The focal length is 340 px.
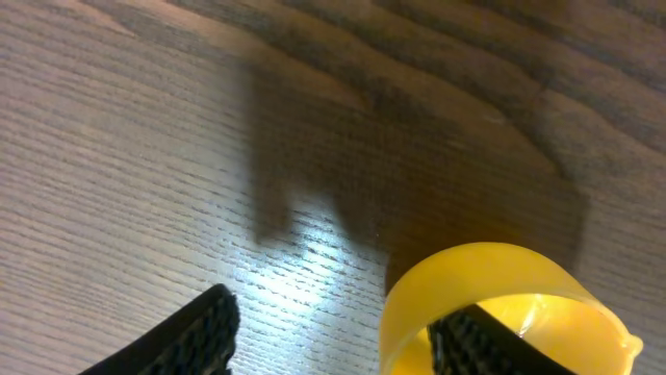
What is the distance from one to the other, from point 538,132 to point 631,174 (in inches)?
1.25

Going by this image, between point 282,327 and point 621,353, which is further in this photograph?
point 282,327

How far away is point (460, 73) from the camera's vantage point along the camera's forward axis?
0.10 m

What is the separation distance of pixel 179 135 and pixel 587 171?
0.13 m

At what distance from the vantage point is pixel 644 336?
0.383 ft

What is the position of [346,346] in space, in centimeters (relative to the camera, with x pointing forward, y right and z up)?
(12.6, 0.4, -5.9)

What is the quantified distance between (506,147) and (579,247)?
0.140ft

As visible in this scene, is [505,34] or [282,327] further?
[282,327]

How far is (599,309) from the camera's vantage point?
84 mm

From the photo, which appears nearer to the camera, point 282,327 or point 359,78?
point 359,78

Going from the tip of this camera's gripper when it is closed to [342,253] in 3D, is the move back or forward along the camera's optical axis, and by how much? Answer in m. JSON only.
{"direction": "forward", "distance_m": 0.020}

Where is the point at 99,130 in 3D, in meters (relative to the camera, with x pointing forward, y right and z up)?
(0.109, -0.076, 0.018)

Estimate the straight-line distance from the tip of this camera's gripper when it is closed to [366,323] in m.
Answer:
0.03

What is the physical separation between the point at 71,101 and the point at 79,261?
0.191 ft

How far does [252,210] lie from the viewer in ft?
0.37

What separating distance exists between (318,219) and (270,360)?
6.3cm

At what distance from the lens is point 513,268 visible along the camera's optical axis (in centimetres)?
9.0

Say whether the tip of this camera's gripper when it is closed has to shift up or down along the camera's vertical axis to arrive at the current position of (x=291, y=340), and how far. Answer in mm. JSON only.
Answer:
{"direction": "down", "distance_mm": 23}

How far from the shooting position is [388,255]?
0.374 ft

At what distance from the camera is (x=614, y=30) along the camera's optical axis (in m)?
0.09

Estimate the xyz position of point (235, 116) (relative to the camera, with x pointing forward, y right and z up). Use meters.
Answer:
(0.104, -0.031, 0.022)

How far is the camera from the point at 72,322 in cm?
13.2

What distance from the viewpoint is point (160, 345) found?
6.2 centimetres

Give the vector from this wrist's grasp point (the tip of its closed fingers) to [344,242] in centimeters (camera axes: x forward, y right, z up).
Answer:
(1.8, 0.4, 1.5)

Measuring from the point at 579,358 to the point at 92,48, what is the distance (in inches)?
6.75
